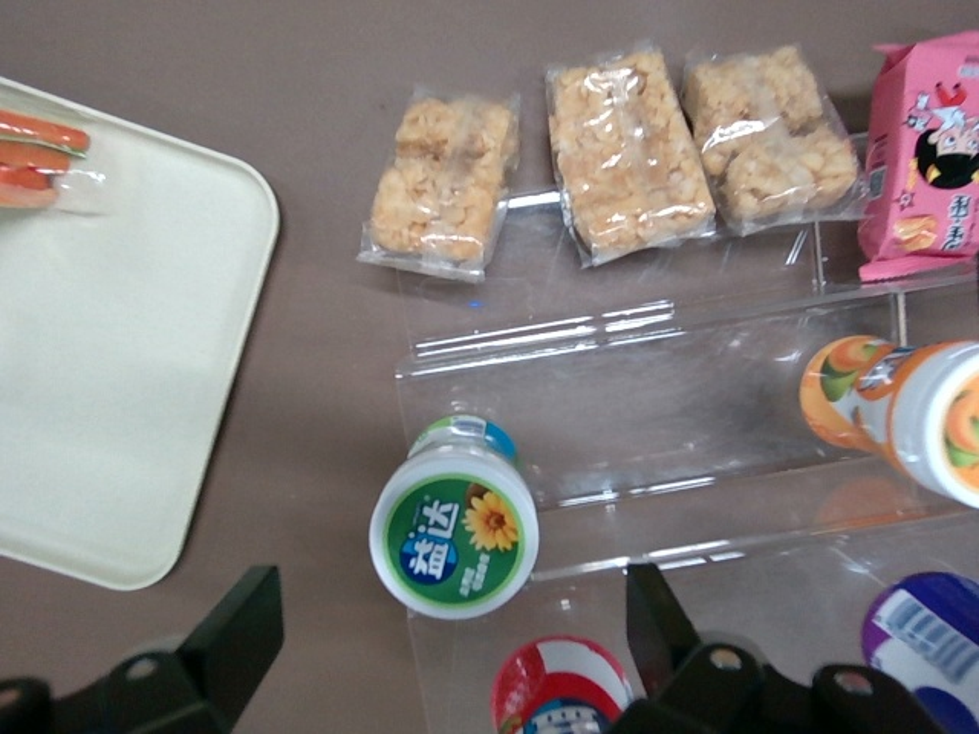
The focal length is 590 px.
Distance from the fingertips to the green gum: 1.3 inches.
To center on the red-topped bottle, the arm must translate right.
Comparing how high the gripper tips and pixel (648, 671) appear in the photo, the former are higher.
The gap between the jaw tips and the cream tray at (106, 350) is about 12.0 inches.
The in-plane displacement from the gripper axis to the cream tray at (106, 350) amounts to 8.9 inches left and 1.5 inches up.
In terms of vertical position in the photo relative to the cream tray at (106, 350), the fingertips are further down.
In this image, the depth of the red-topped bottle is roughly 7.3 inches.
